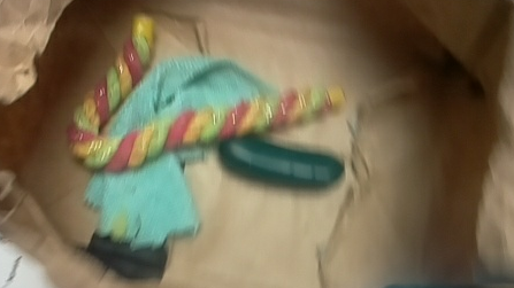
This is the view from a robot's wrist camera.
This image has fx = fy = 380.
**Question:** Is the breadth of the plastic pickle smaller than 40 mm? Reply YES or NO.
**Answer:** YES

**Question:** The plastic pickle: how long in millimeters?
**Answer:** 77 mm

